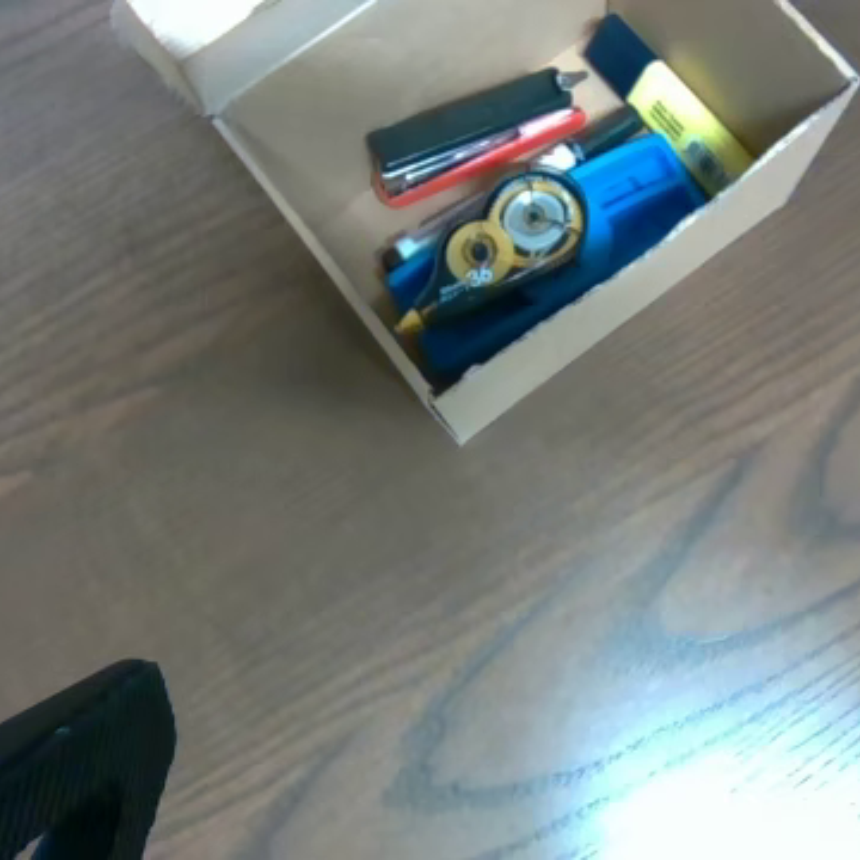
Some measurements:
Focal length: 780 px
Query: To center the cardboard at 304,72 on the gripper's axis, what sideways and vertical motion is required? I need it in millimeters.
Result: left 82 millimeters, then up 66 millimeters
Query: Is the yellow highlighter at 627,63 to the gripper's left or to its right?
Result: right
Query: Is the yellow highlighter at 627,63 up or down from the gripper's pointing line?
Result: up
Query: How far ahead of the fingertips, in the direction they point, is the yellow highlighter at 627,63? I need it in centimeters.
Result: 33.3 centimeters
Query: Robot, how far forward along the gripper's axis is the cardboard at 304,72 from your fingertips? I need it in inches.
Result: 10.0 inches
